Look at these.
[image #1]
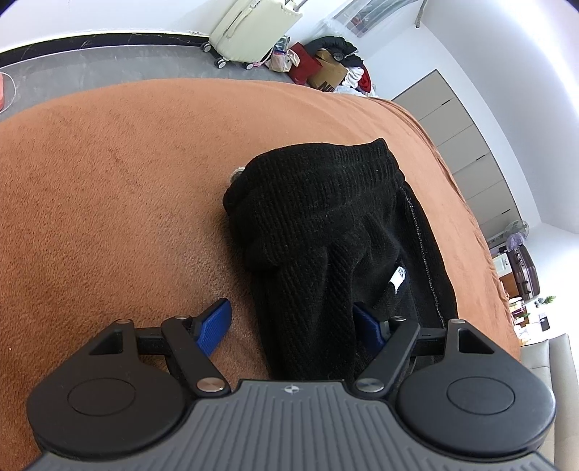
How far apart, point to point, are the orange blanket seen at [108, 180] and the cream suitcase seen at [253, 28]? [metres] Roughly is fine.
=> The distance is about 1.6 m.
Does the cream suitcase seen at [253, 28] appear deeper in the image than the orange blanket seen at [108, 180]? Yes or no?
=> Yes
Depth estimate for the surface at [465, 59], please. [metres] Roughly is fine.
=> Its depth is about 2.3 m.
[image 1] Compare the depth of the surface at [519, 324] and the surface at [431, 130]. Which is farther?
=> The surface at [431, 130] is deeper.
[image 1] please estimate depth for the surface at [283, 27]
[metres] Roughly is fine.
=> 1.3 m.
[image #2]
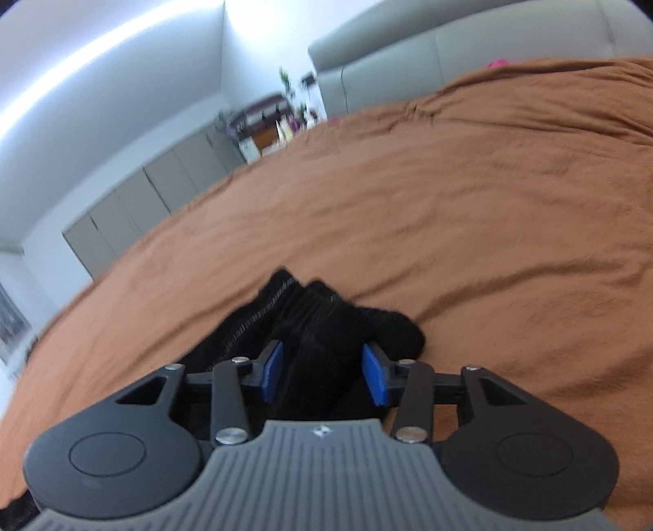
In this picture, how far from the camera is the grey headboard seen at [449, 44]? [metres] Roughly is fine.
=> 0.8 m, roughly.
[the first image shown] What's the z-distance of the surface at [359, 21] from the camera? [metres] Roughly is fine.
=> Around 1.9 m.
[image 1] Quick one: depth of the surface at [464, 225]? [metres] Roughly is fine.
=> Approximately 0.9 m.
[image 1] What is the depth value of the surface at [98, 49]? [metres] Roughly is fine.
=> Close to 0.9 m.
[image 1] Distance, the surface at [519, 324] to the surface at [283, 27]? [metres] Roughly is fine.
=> They're about 3.2 m apart.
